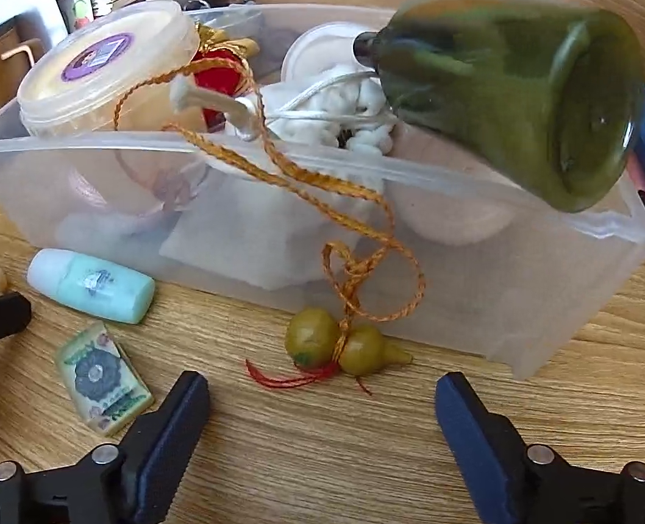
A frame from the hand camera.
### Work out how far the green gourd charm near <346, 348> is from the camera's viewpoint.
The green gourd charm near <346, 348> has a depth from the camera of 10.8 centimetres.

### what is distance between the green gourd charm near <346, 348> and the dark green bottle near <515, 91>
A string stretched from the green gourd charm near <346, 348> to the dark green bottle near <515, 91> would measure 8.2 centimetres.

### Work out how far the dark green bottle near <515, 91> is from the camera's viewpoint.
From where the picture was taken, the dark green bottle near <515, 91> is about 4.8 centimetres away.

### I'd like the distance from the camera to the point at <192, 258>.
In this image, the depth of the point at <192, 258> is roughly 11.6 centimetres.

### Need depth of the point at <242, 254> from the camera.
Along the camera's viewing axis, the point at <242, 254> is 10.6 centimetres out.

